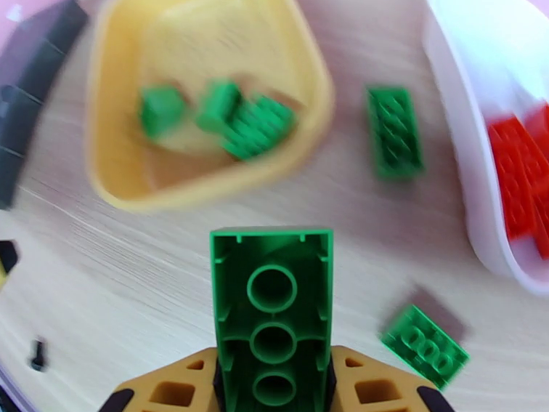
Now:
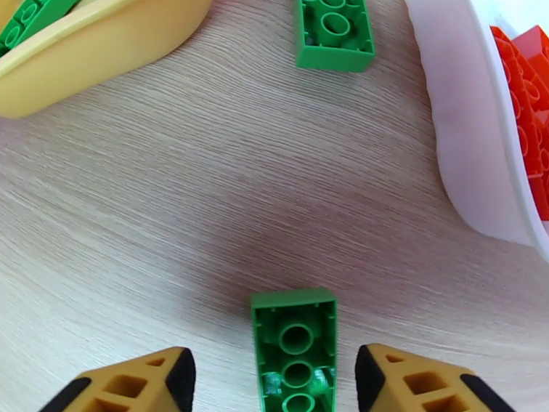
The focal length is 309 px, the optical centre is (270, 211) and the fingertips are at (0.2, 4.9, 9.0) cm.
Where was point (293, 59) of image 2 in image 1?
[371, 171]
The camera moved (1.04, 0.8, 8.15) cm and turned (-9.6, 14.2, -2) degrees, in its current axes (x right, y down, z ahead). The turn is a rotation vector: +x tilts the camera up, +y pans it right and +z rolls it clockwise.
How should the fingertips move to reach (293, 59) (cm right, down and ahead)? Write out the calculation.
Match in image 1: (371, 171)
Lens distortion: too large to triangulate
Depth by eye ~ 12.9 cm
Right of the camera ~ 1.1 cm
Down from the camera ~ -7.0 cm
Offset = (right, down, depth) - fingertips = (1.1, -7.0, 12.9) - (0.2, 4.9, 9.0) = (0.9, -11.9, 3.9) cm
Would closing now pinch that exact spot? no
